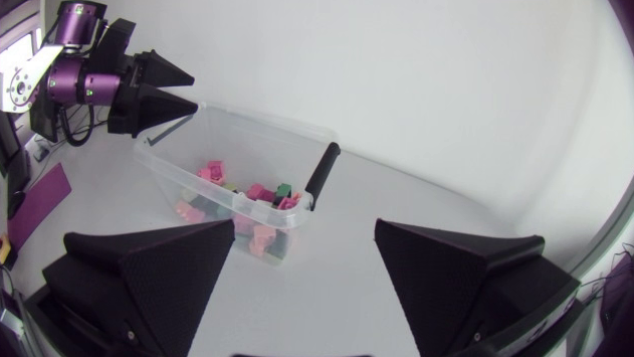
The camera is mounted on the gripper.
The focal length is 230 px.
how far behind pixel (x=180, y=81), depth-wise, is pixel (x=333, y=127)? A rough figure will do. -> ~360 millimeters
